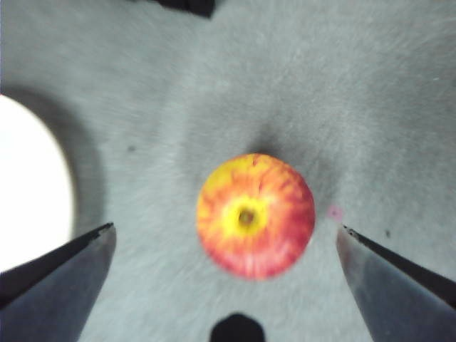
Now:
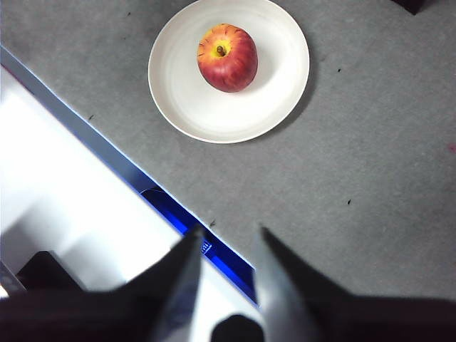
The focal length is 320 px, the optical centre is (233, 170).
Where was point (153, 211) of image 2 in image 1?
out of view
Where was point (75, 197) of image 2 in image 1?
out of view
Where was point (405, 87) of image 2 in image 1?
[232, 141]
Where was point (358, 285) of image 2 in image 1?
out of view
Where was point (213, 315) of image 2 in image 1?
out of view
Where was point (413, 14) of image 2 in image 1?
[205, 18]
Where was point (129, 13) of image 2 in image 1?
out of view
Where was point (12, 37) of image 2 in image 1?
out of view
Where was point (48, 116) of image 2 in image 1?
out of view
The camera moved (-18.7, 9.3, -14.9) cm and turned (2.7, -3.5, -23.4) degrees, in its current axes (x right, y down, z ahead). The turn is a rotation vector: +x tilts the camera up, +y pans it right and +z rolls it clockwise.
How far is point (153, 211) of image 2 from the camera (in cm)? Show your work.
Same point in image 1: out of view, so can't triangulate
Estimated depth ≈ 39.8 cm
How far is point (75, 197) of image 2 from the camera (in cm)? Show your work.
Same point in image 1: out of view, so can't triangulate
Estimated depth ≈ 41.1 cm
